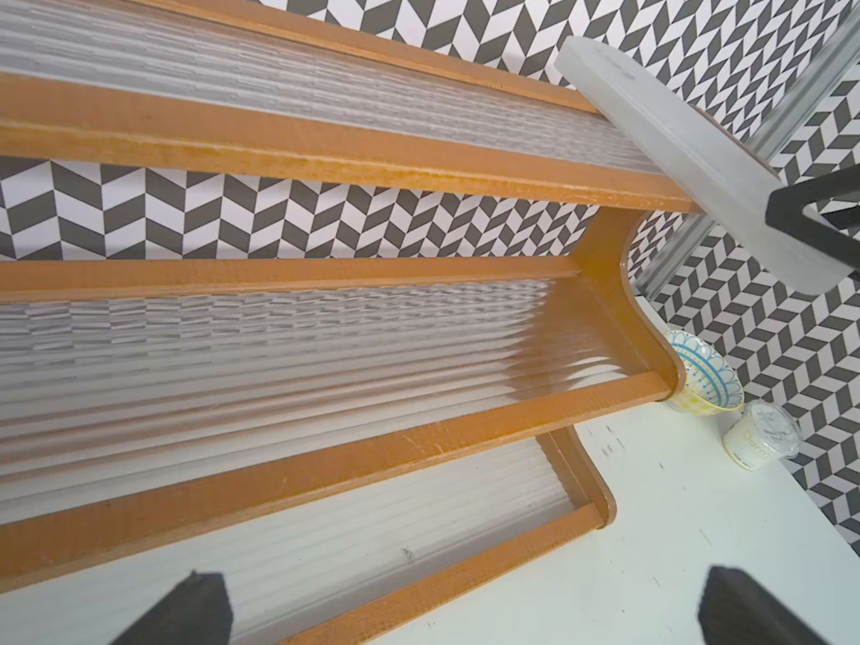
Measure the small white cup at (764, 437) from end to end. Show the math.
True size ≈ 8.2 cm
Edges: (744, 468), (783, 410)
Apparent size = √((783 - 744)² + (468 - 410)²) = 70 px
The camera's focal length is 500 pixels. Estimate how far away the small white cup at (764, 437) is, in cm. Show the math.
Depth = focal length × true size / apparent size = 500 × 8.2 / 70 = 58.6 cm
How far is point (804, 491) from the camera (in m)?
0.643
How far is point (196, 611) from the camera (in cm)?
8.5
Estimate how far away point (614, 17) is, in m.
0.440
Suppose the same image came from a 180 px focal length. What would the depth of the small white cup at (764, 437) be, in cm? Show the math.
Depth = focal length × true size / apparent size = 180 × 8.2 / 70 = 21.1 cm
